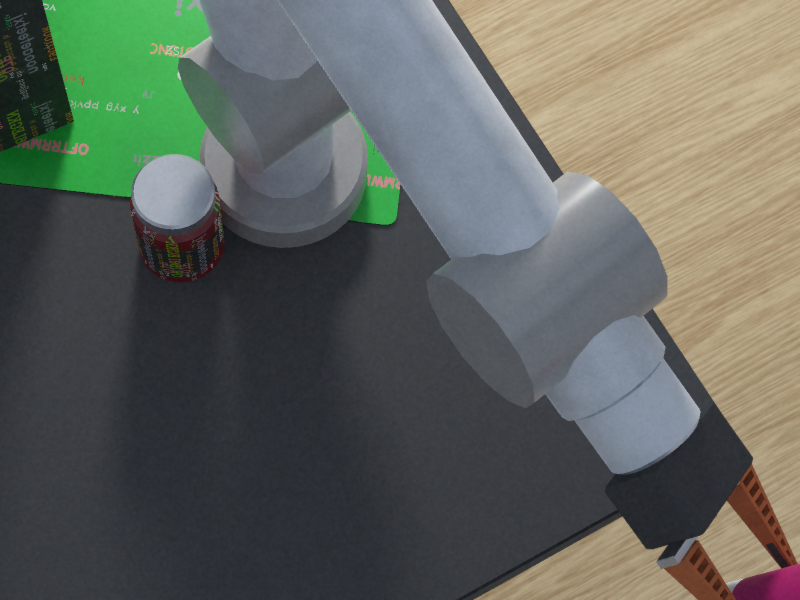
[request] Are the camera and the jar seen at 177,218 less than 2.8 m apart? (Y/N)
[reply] Y
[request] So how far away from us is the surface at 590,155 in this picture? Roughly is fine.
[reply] ~2.3 m
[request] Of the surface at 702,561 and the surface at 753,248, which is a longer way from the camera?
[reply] The surface at 753,248
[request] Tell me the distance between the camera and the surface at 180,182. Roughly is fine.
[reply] ~1.3 m
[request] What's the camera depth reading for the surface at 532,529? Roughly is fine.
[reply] ~1.3 m
